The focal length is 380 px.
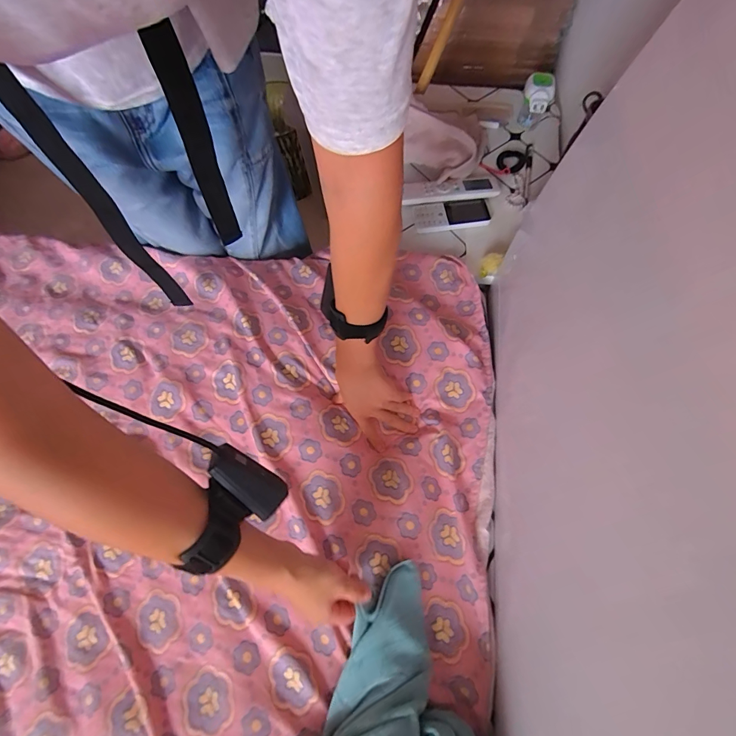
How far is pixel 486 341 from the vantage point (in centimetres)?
58.8

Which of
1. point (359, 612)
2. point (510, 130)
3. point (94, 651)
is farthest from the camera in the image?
point (510, 130)

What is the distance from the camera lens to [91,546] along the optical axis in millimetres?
496

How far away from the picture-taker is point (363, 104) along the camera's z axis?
0.761ft

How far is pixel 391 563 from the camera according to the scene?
45.8 centimetres

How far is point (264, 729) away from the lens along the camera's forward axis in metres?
0.406

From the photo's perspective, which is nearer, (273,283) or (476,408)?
(476,408)

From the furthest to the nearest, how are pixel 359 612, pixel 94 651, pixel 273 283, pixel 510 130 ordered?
pixel 510 130, pixel 273 283, pixel 94 651, pixel 359 612

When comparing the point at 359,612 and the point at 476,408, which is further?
the point at 476,408

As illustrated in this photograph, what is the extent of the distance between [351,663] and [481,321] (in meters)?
0.474

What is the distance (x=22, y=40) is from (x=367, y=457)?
474mm

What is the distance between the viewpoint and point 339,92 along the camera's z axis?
0.746 feet

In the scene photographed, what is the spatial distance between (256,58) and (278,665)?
71.9cm

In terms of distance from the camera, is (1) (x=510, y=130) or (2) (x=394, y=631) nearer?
(2) (x=394, y=631)

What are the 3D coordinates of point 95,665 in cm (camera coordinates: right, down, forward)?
(-31.9, 34.9, 44.6)

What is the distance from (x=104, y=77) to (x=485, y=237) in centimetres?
56.4

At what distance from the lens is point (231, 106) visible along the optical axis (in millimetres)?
471

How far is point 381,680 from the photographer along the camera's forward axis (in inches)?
15.50

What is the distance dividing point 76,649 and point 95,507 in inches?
15.00

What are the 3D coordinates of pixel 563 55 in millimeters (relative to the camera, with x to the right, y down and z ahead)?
(420, -668, 818)

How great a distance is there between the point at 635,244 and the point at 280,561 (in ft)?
1.660

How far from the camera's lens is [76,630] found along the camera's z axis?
1.511 feet

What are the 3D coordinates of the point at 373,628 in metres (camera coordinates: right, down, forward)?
(0.006, 0.272, 0.396)
